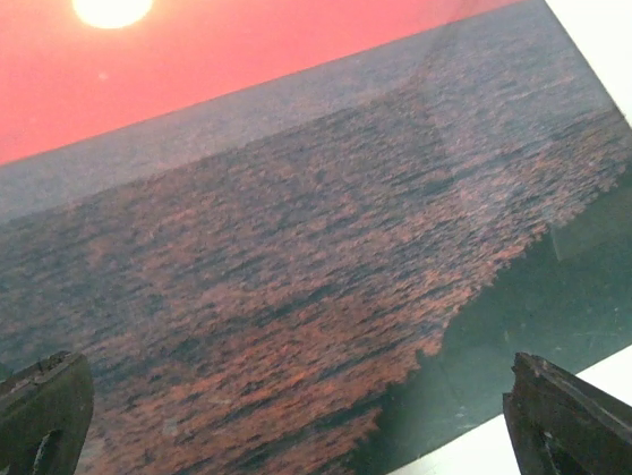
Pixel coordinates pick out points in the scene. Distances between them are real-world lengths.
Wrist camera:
- How far is pixel (x=2, y=417) located from pixel (x=601, y=375)? No need to be exact.
- 6 inches.
- Tell me the distance between the camera and pixel (x=601, y=209). No need to be exact.
- 6 inches.
- How distant is pixel (x=316, y=271) from pixel (x=601, y=209)? No need to be exact.
- 4 inches.
- I want to know how far pixel (x=258, y=175) is from the camera. No need to be exact.
- 6 inches.
